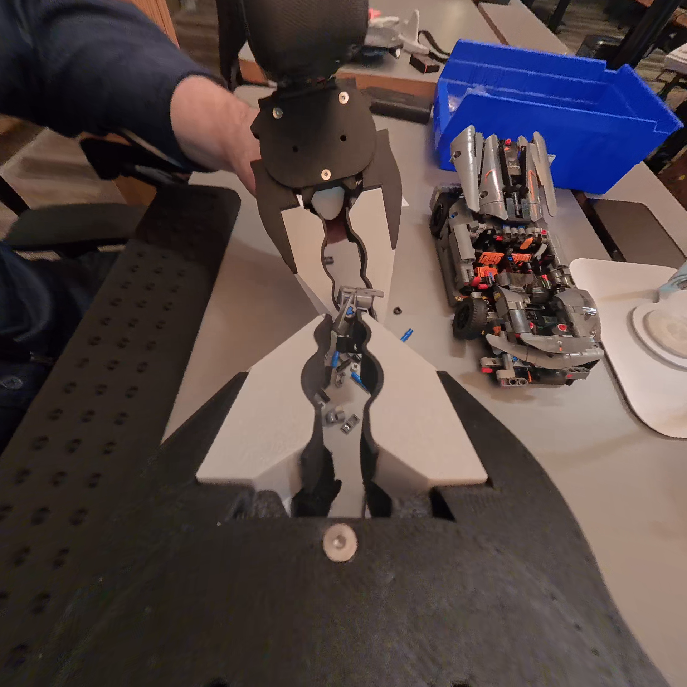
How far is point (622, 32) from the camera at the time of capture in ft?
10.089

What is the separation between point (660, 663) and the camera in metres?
0.187

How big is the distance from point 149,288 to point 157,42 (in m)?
0.204

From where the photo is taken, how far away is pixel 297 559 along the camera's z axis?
0.047 metres

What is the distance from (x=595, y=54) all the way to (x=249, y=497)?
3481 mm

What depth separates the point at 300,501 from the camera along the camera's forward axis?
216 mm

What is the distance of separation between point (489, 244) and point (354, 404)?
23.9 cm

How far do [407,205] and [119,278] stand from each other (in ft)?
1.187

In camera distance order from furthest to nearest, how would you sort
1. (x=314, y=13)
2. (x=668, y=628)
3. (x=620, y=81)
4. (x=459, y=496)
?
(x=620, y=81) → (x=668, y=628) → (x=314, y=13) → (x=459, y=496)

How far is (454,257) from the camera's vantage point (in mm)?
317

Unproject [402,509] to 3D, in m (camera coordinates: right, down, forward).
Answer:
(0.012, 0.034, 0.058)

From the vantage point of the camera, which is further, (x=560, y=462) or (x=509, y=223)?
(x=509, y=223)

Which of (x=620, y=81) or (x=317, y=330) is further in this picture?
(x=620, y=81)

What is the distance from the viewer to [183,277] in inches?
11.62

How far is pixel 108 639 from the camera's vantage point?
0.039 meters

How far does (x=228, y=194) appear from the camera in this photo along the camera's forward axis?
36.9 cm

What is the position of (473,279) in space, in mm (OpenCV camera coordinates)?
(138, -67, 305)

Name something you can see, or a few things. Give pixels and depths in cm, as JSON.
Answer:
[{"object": "connector", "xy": [362, 297], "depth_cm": 15.9}, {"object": "white tray", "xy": [648, 357], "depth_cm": 30.4}, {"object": "blue bin", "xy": [539, 111], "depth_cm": 37.2}, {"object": "black perforated board", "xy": [93, 334], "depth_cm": 25.3}]
